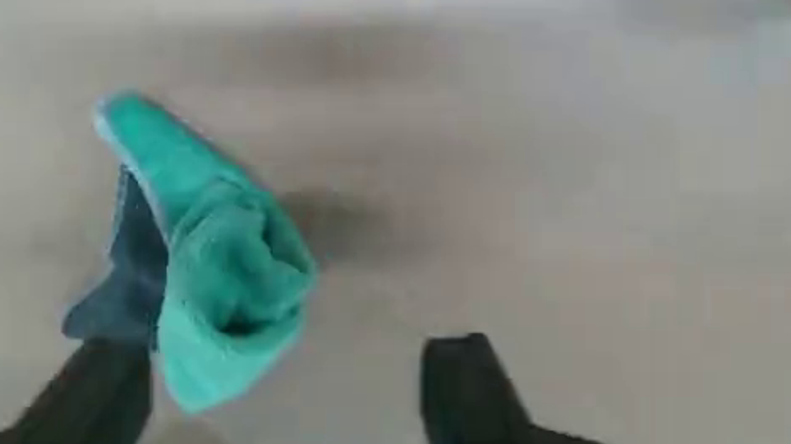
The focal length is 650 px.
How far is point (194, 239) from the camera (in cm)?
27.7
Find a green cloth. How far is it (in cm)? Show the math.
Position in the image: (243, 264)
Endpoints: (188, 128), (255, 380)
Size in the image = √((255 − 188)² + (380 − 128)²) = 261 px
Physical size ≈ 12.1 cm
Distance = focal length × physical size / size in the image = 650 × 12.1 / 261 = 30.1 cm
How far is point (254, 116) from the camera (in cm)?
30.4
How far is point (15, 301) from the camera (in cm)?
33.7
